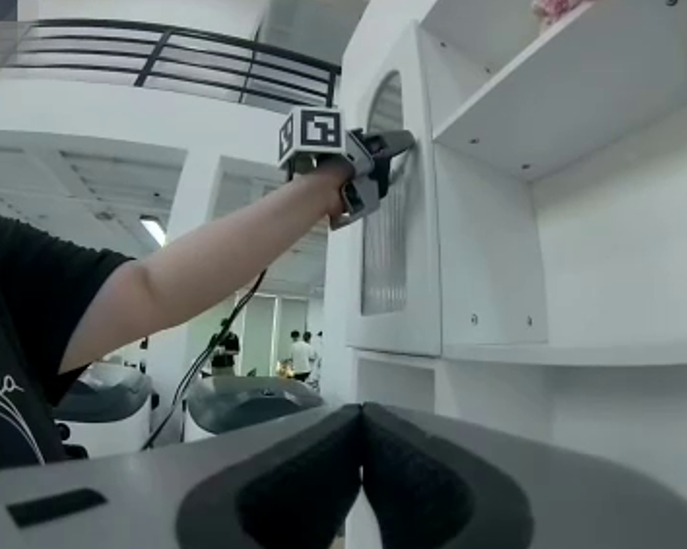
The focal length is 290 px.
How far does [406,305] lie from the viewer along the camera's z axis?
42.0cm

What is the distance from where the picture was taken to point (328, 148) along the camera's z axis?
34.3cm

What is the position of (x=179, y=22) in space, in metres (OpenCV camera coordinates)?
(-1.684, -2.488, 2.167)

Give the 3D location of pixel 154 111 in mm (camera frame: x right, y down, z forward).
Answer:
(-1293, -1083, 1647)

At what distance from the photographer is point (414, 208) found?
41.9cm

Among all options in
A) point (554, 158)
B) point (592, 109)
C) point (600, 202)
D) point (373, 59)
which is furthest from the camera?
point (373, 59)

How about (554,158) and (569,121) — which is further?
(554,158)

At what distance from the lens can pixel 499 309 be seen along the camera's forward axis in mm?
391

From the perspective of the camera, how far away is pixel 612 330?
0.325 metres

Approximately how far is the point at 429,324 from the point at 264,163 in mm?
1833

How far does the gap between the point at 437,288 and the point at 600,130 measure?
34.7cm

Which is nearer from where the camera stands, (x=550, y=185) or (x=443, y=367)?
(x=443, y=367)

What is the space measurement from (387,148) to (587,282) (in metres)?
0.370

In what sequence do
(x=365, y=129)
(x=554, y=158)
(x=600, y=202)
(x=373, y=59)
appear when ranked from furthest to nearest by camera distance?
(x=373, y=59), (x=365, y=129), (x=554, y=158), (x=600, y=202)

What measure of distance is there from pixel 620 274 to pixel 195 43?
314.9cm

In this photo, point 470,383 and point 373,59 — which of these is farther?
point 373,59

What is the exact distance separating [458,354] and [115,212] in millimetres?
4001

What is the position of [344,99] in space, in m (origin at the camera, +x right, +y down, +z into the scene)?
(-0.005, -1.326, 2.023)

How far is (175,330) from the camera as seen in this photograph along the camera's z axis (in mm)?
1476

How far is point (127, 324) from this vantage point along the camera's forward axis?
0.286 metres

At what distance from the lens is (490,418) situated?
1.139 feet

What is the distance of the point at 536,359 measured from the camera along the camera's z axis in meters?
0.220

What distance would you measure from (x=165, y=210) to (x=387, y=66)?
319.8 centimetres
